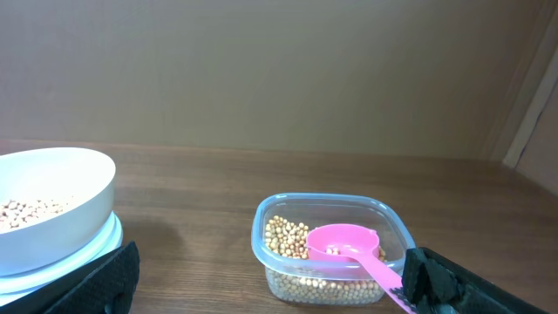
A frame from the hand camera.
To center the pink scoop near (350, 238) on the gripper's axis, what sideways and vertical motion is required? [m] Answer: right: 0.079, down: 0.138
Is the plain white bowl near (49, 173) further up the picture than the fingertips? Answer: yes
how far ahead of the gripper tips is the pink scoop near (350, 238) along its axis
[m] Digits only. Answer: 0.172
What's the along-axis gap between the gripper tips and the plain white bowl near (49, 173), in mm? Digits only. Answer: 235
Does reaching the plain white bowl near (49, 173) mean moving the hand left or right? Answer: left
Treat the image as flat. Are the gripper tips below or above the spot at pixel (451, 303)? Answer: above
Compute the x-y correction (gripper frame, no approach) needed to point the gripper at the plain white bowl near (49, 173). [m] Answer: left: 0.285, down: 0.093
